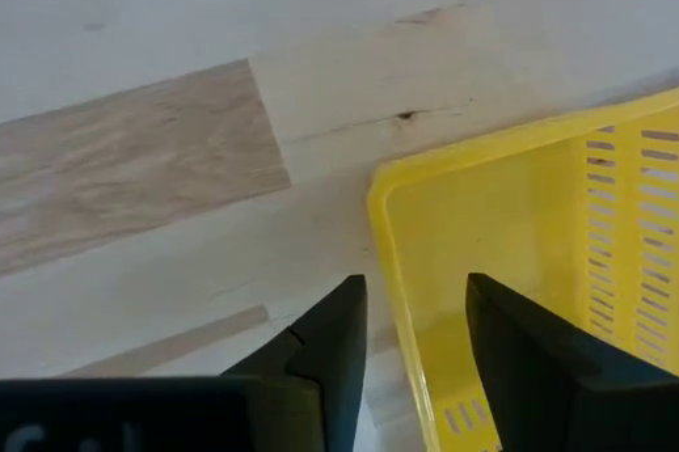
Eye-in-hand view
The scene depth at the yellow basket near column 557, row 229 is 197 mm.
The left/right gap between the gripper fingers and the yellow basket near column 557, row 229 measures 73 mm right.
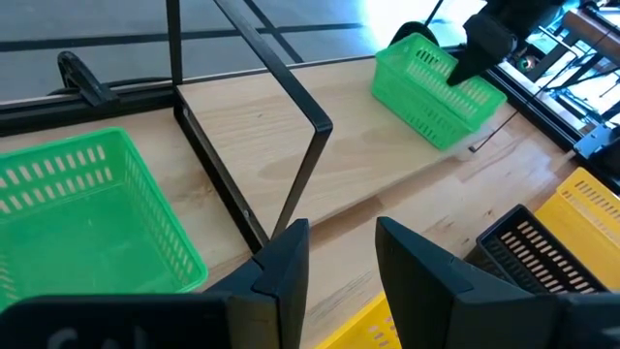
The scene depth at the shelf board near column 397, row 142 is 385 mm.
The left/right gap between the gripper fingers and the shelf board near column 397, row 142 measures 93 mm right.
